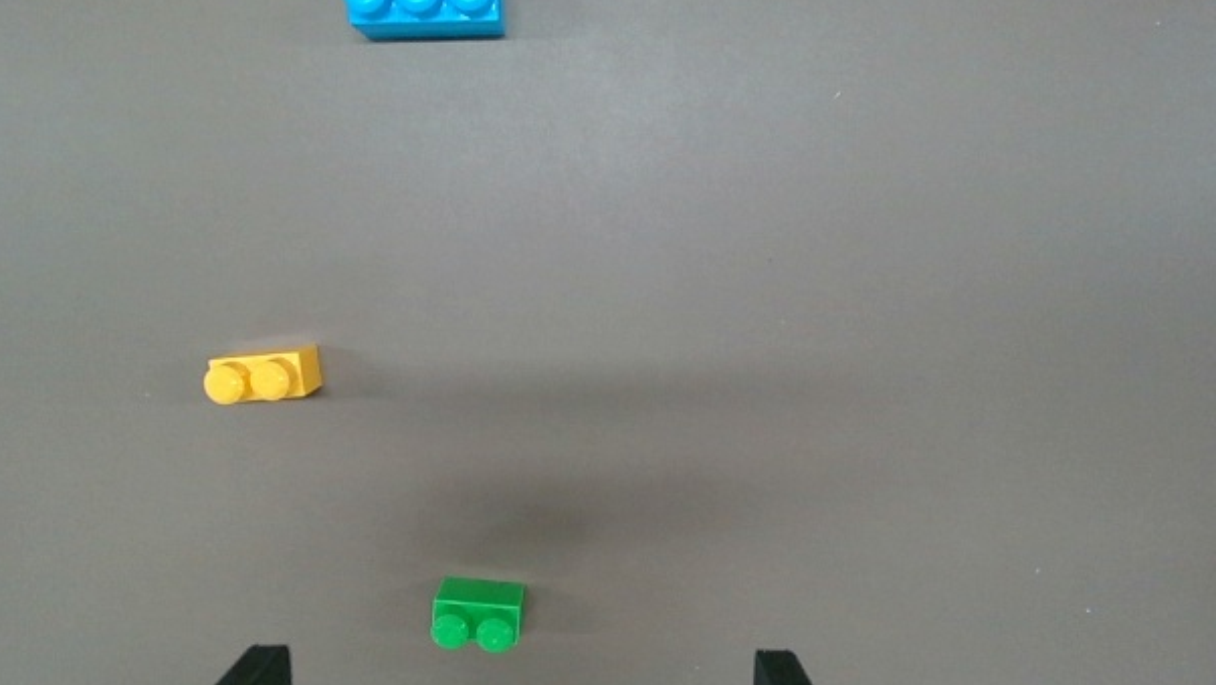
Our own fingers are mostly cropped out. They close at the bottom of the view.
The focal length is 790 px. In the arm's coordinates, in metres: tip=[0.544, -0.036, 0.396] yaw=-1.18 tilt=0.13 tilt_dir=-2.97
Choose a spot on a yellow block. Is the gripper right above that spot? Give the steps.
Yellow block: at (283, 372)
Going straight down, the gripper lands at: (577, 334)
Gap right in the image ≈ -0.193 m
Gap up in the image ≈ -0.012 m
Image right, in the arm's axes = (cos(yaw), sin(yaw)) = (cos(-1.18), sin(-1.18)) = (0.381, -0.925)
Image up, in the arm's axes = (-sin(yaw), cos(yaw)) = (0.925, 0.381)
Move = gap right * image right + gap up * image up = -0.193 * (0.381, -0.925) + (-0.012) * (0.925, 0.381) = (-0.085, 0.174) m
Target = tip + move = (0.544, -0.036) + (-0.085, 0.174) = (0.459, 0.138) m
Length of the move = sqrt((-0.085)^2 + 0.174^2) = 0.194 m
Lined up (within 0.02 m)? 0.194 >= 0.02, so no
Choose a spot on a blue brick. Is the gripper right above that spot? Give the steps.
Blue brick: at (396, 3)
Going straight down, the gripper lands at: (577, 334)
Gap right in the image ≈ -0.107 m
Gap up in the image ≈ 0.218 m
Image right, in the arm's axes = (cos(yaw), sin(yaw)) = (cos(-1.18), sin(-1.18)) = (0.381, -0.925)
Image up, in the arm's axes = (-sin(yaw), cos(yaw)) = (0.925, 0.381)
Move = gap right * image right + gap up * image up = -0.107 * (0.381, -0.925) + 0.218 * (0.925, 0.381) = (0.161, 0.182) m
Target = tip + move = (0.544, -0.036) + (0.161, 0.182) = (0.705, 0.146) m
Length of the move = sqrt(0.161^2 + 0.182^2) = 0.243 m
Lined up (within 0.02 m)? 0.243 >= 0.02, so no
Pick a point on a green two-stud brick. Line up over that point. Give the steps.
Green two-stud brick: at (473, 609)
Going straight down, the gripper lands at: (577, 334)
Gap right in the image ≈ -0.078 m
Gap up in the image ≈ -0.190 m
Image right, in the arm's axes = (cos(yaw), sin(yaw)) = (cos(-1.18), sin(-1.18)) = (0.381, -0.925)
Image up, in the arm's axes = (-sin(yaw), cos(yaw)) = (0.925, 0.381)
Move = gap right * image right + gap up * image up = -0.078 * (0.381, -0.925) + (-0.190) * (0.925, 0.381) = (-0.205, 0.000) m
Target = tip + move = (0.544, -0.036) + (-0.205, 0.000) = (0.339, -0.036) m
Length of the move = sqrt((-0.205)^2 + 0.000^2) = 0.205 m
Lined up already (within 0.02 m)? 0.205 >= 0.02, so no
